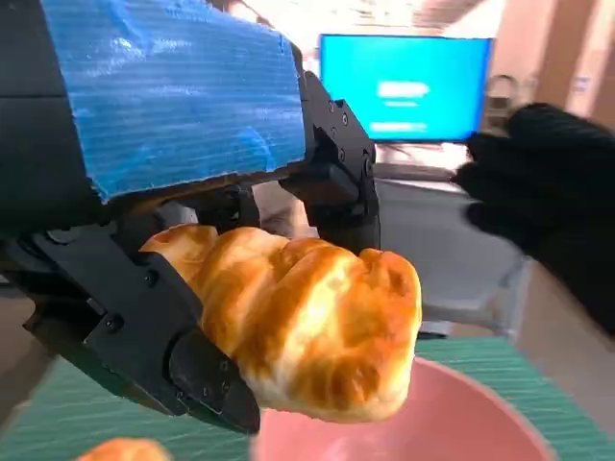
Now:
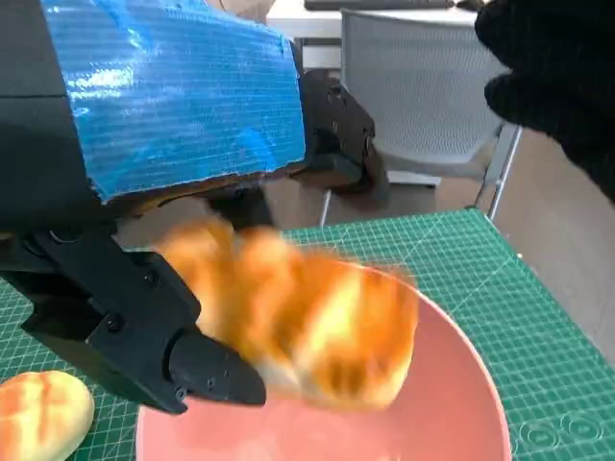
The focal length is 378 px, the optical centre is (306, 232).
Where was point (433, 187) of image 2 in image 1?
[445, 336]
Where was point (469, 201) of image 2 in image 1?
hidden
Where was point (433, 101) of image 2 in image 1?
[443, 253]
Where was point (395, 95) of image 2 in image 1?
[409, 247]
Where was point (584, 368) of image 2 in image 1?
out of view
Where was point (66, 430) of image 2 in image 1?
out of view
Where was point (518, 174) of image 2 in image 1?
[526, 329]
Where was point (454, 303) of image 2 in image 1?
hidden
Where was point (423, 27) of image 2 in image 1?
[431, 194]
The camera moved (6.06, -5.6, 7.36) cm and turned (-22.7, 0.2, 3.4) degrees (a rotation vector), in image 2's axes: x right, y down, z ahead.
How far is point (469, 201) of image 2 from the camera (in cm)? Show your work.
Match in image 1: hidden, so can't triangulate
Depth by eye ≈ 161.0 cm
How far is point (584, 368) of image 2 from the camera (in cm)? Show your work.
Match in image 1: out of view, so can't triangulate
Depth by eye ≈ 32.5 cm
